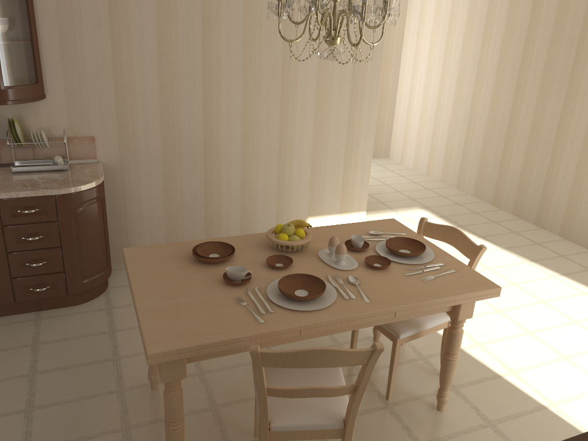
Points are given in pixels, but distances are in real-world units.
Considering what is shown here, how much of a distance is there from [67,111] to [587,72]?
439cm

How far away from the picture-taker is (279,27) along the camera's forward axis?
196 centimetres

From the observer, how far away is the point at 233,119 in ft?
13.0

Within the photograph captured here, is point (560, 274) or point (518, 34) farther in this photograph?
point (518, 34)

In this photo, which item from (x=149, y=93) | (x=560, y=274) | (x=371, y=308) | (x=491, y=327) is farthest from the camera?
(x=560, y=274)

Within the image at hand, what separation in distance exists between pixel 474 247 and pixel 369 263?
1.99 feet

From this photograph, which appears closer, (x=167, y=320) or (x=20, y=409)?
(x=167, y=320)

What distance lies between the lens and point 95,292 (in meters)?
3.51

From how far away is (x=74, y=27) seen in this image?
131 inches

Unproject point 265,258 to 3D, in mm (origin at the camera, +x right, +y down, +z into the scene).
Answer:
(-138, 185, 2466)

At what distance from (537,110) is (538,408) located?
343 centimetres

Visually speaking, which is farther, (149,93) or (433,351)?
(149,93)

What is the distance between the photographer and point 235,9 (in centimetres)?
368

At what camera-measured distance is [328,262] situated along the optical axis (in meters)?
2.45

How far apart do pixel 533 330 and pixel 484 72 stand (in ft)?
11.2

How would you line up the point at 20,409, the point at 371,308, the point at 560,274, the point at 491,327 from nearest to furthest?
the point at 371,308 < the point at 20,409 < the point at 491,327 < the point at 560,274

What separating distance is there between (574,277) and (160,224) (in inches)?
134

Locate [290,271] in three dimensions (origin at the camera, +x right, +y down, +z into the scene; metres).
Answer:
(-0.01, 0.24, 2.35)

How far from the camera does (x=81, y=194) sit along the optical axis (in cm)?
319

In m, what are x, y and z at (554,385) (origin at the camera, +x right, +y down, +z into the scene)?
(1.48, 0.94, 2.90)

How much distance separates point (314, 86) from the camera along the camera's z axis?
13.5ft

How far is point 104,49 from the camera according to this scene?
3.45 metres

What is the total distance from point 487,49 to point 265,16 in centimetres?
307
